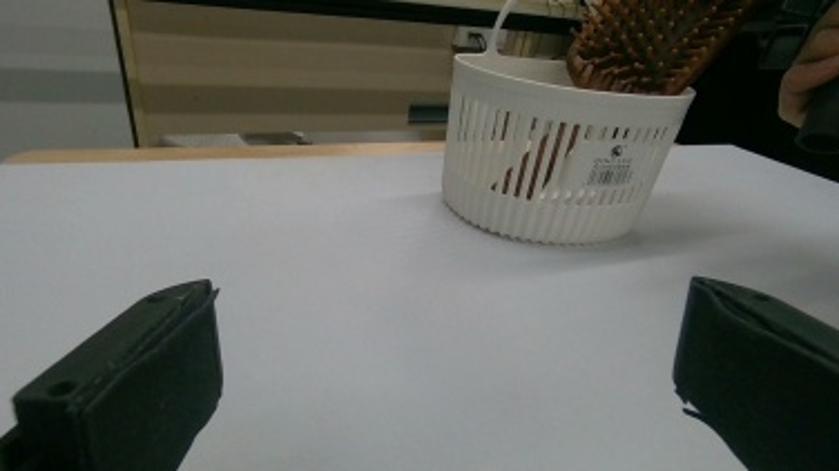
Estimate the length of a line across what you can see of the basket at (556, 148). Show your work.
True size ≈ 14.6 cm
Edges: (451, 91), (651, 191)
Size in pixels = √((651 − 451)² + (191 − 91)²) = 224 px
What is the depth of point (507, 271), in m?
0.291
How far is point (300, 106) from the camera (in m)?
1.430
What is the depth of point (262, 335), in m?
0.219
